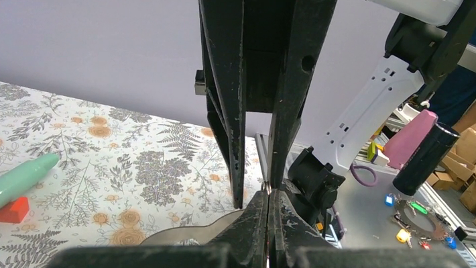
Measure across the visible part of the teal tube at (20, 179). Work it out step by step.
Real span: about 3.4 cm
Opposite edges: (14, 169), (27, 190)
Span in the image = sqrt((27 - 14)^2 + (190 - 169)^2) = 25 px
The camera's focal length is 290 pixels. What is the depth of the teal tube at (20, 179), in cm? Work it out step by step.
Distance from the camera = focal length * real span / span in the image = 290 * 3.4 / 25 = 39.4 cm
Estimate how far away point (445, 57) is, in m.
0.396
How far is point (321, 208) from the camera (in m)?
0.494
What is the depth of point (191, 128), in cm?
71.0
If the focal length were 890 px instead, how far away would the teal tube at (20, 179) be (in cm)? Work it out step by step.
Distance from the camera = focal length * real span / span in the image = 890 * 3.4 / 25 = 121.0 cm
